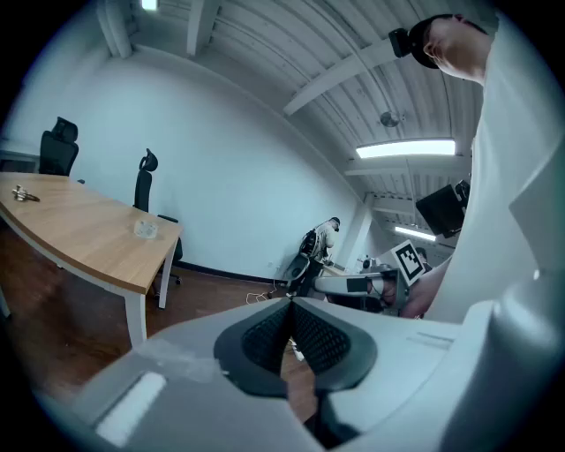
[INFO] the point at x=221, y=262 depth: 1.88m.
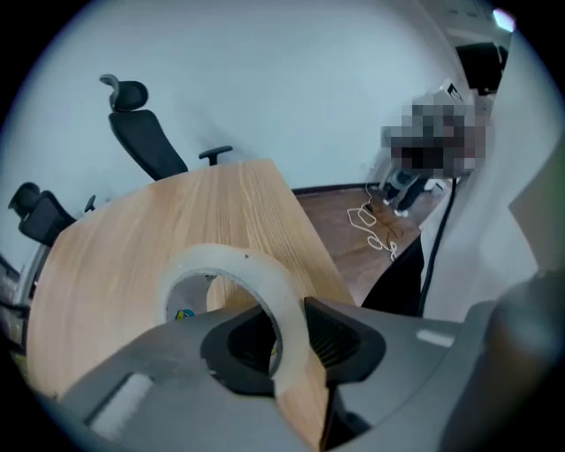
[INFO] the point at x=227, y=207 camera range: 0.26m.
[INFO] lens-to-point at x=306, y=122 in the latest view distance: 1.00m.
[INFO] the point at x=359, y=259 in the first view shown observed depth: 4.04m.
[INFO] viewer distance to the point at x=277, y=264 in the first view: 2.44m.
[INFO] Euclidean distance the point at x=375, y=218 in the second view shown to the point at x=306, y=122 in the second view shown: 1.28m.
